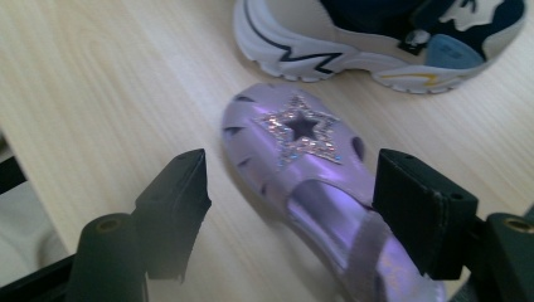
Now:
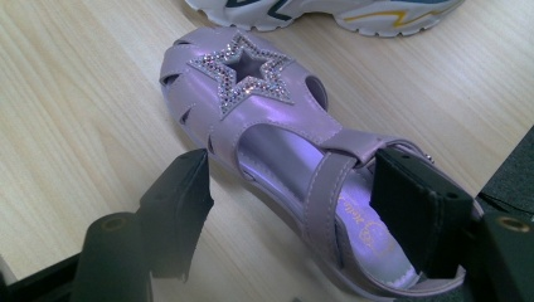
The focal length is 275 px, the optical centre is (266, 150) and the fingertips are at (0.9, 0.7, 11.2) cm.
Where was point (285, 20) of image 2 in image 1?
[327, 73]
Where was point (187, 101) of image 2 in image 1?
[247, 151]
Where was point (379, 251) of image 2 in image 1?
[405, 295]
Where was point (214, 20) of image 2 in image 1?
[266, 70]
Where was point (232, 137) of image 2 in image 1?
[286, 188]
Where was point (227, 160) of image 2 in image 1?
[277, 204]
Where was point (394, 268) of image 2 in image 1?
out of view
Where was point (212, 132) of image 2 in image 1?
[268, 180]
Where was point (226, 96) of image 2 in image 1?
[283, 152]
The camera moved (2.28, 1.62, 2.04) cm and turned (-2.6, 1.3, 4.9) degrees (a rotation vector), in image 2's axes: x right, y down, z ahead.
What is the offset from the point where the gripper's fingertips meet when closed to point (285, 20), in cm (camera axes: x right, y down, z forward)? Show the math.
In image 1: (327, 73)
Lens distortion: small
Corrected for the turn = (327, 73) rotated by (2.6, -1.3, -4.9) degrees = (314, 55)
Shift in y = 55 - 20 = 35 px
Pixels from centre = 55 - 150 = -95 px
Depth = (focal length * move down - pixels from centre * move ahead) / shift = (275 * 1.62 - (-95) * 2.04) / 35 = (445.5 - (-193.8)) / 35 = 639.3 / 35 = 18.3 cm
Right of the camera = (x - centre x) * depth / focal length = (285 - 266) * 18.3 / 275 = 1.3 cm
Down from the camera = (y - centre y) * depth / focal length = (20 - 150) * 18.3 / 275 = -8.7 cm
Offset = (right, down, depth) - fingertips = (1.3, -8.7, 18.3) - (0.9, 0.7, 11.2) = (0.4, -9.4, 7.1) cm
Between the fingers? no
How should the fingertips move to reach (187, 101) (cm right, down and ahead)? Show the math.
In image 1: (247, 151)
Lens distortion: small
Corrected for the turn = (247, 151) rotated by (2.6, -1.3, -4.9) degrees = (240, 140)
Shift in x = 240 - 187 = 53 px
Pixels from centre = 240 - 266 = -26 px
Depth = (focal length * move right - pixels from centre * move ahead) / shift = (275 * 2.28 - (-26) * 2.04) / 53 = (627 - (-53.04)) / 53 = 680.04 / 53 = 12.8 cm
Right of the camera = (x - centre x) * depth / focal length = (187 - 266) * 12.8 / 275 = -3.7 cm
Down from the camera = (y - centre y) * depth / focal length = (101 - 150) * 12.8 / 275 = -2.3 cm
Offset = (right, down, depth) - fingertips = (-3.7, -2.3, 12.8) - (0.9, 0.7, 11.2) = (-4.6, -3.0, 1.6) cm
Between the fingers? no
